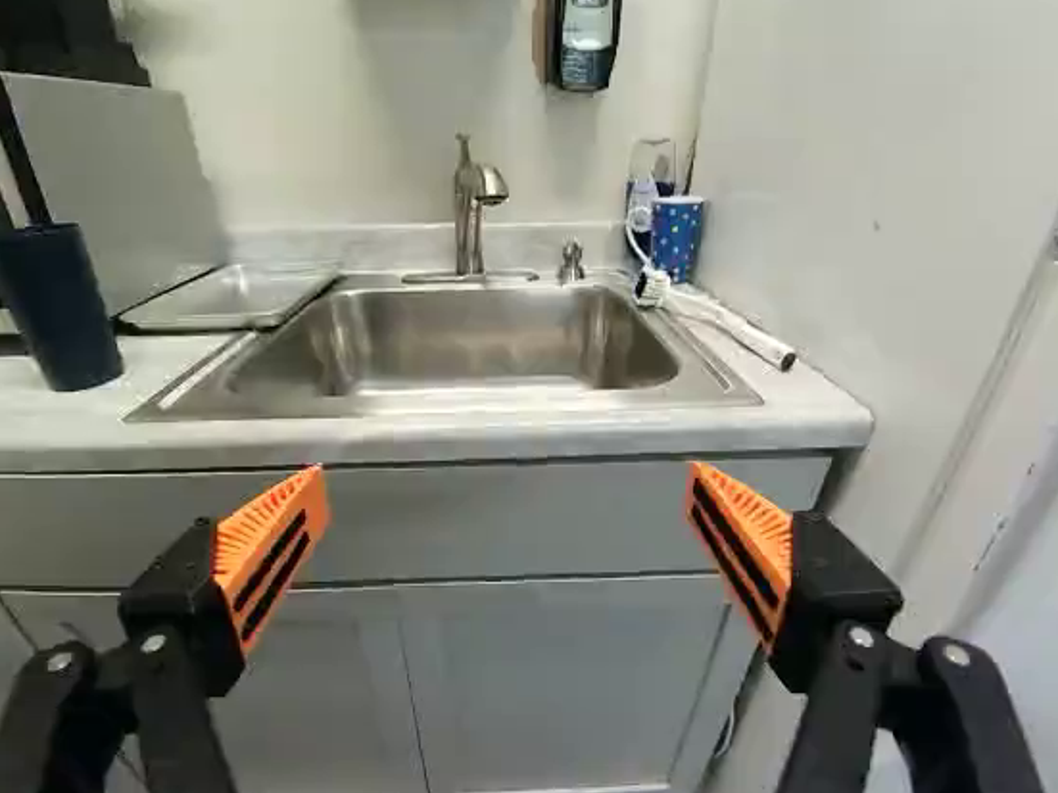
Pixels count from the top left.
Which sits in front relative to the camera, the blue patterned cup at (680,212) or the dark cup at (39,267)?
the dark cup
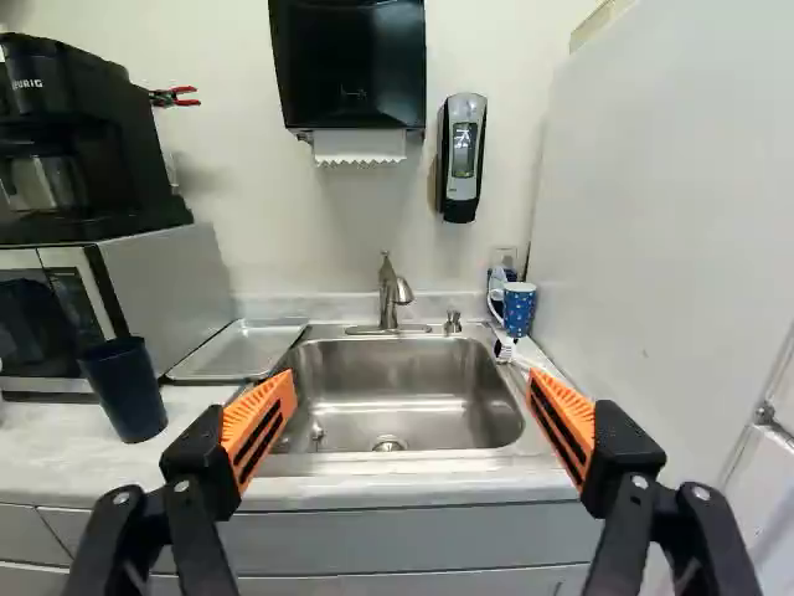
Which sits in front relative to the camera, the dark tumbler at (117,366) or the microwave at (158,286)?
the dark tumbler
